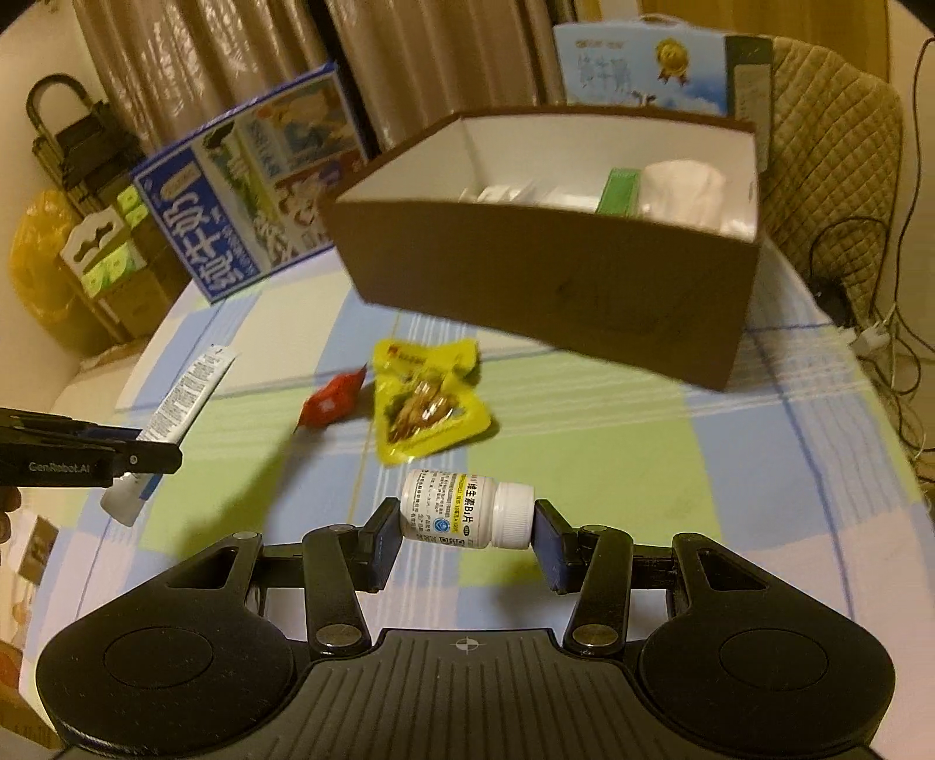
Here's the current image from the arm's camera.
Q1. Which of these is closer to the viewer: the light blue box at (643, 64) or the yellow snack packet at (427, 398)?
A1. the yellow snack packet

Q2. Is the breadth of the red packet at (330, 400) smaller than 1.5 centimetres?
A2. no

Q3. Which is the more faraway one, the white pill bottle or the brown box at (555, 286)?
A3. the brown box

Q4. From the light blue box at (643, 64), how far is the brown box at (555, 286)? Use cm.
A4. 36.8 centimetres

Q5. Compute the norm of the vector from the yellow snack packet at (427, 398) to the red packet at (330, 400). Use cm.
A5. 7.7 centimetres

